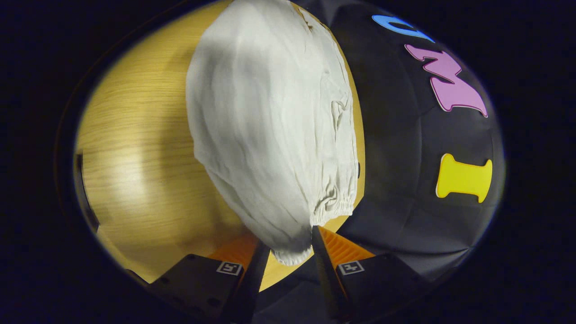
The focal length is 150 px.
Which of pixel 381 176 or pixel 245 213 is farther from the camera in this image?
pixel 381 176

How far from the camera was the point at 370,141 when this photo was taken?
55.5cm

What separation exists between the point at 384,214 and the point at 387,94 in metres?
0.59

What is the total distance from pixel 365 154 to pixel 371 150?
0.121 ft

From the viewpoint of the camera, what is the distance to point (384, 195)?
1.707 feet

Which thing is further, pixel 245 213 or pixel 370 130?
pixel 370 130

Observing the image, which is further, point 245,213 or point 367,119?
point 367,119

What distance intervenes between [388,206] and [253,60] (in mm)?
689

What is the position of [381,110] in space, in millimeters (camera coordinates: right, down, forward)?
(390, -264, 475)

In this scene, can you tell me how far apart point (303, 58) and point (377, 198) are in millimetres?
640

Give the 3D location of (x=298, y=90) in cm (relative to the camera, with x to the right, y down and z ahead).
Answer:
(1.2, -11.0, 16.2)

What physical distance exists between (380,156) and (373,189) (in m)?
0.17

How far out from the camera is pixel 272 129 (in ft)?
0.41

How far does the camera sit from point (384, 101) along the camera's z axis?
1.474ft

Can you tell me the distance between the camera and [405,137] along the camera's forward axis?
0.42 m

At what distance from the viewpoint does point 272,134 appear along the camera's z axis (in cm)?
12.3

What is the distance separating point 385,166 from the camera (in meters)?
0.51

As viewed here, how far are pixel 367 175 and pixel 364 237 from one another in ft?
1.12

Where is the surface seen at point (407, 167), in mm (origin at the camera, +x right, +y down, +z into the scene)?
(473, 9, 432)

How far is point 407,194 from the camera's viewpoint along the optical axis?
43.5 cm

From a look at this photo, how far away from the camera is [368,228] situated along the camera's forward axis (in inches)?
21.55
